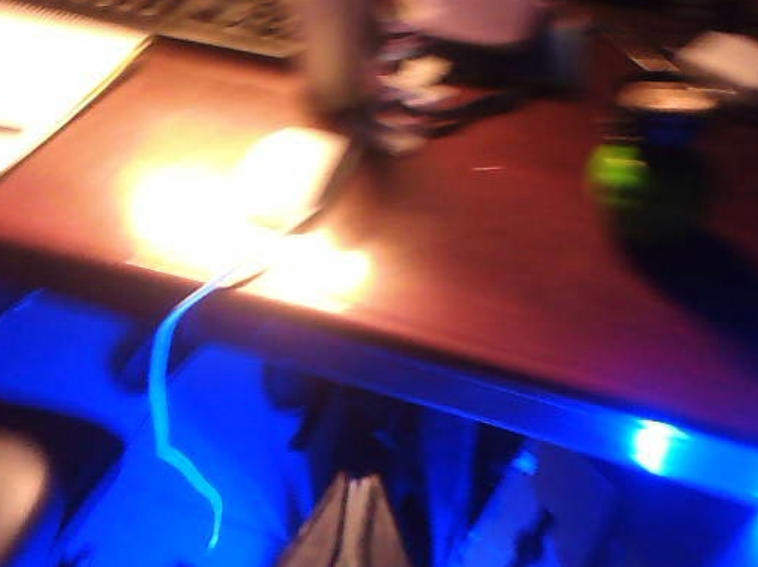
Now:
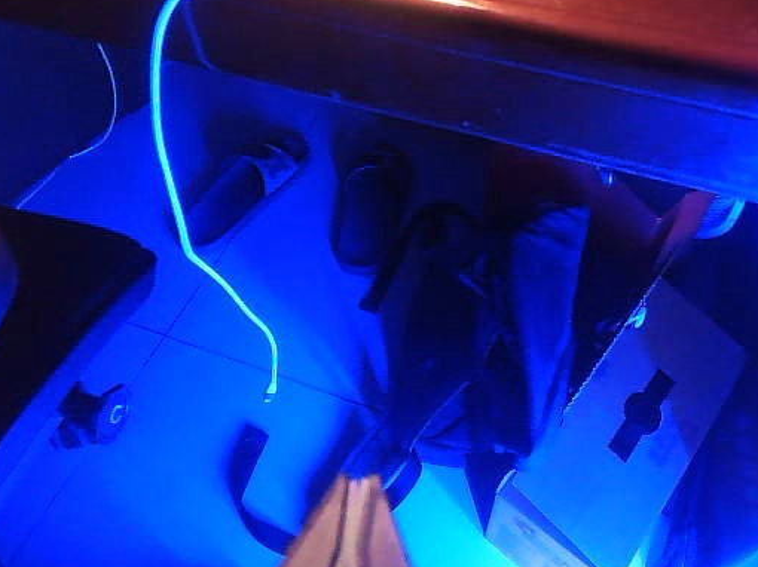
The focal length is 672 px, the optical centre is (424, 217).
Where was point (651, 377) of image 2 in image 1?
[538, 517]
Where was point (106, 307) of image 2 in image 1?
[87, 494]
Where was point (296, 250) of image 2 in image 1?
[230, 392]
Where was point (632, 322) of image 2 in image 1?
[523, 466]
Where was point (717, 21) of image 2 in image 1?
[518, 340]
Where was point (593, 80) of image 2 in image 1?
[446, 376]
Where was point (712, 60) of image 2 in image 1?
[513, 370]
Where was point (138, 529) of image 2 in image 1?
out of view
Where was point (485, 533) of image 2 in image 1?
out of view
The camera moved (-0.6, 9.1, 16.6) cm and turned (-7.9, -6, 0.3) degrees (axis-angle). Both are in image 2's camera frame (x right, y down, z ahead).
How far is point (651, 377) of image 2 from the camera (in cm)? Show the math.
In image 1: (538, 517)
Lens distortion: small
Without the rotation = (538, 517) rotated by (7.9, 6, -0.3) degrees = (606, 416)
Parallax in x = 606 - 651 = -45 px
Pixels from centre = 606 - 424 = 182 px
Depth = (focal length * move right - pixels from centre * move ahead) / parallax = (672 * (-0.6) - 182 * 16.6) / (-45) = (-403.2 - 3021.2) / (-45) = -3424.4 / (-45) = 76.1 cm
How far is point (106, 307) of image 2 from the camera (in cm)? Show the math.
In image 1: (87, 494)
Lens distortion: small
Without the rotation = (87, 494) rotated by (7.9, 6, -0.3) degrees = (185, 383)
Parallax in x = 185 - 106 = 79 px
Pixels from centre = 185 - 424 = -239 px
Depth = (focal length * move right - pixels from centre * move ahead) / parallax = (672 * (-0.6) - (-239) * 16.6) / 79 = (-403.2 - (-3967.4)) / 79 = 3564.2 / 79 = 45.1 cm
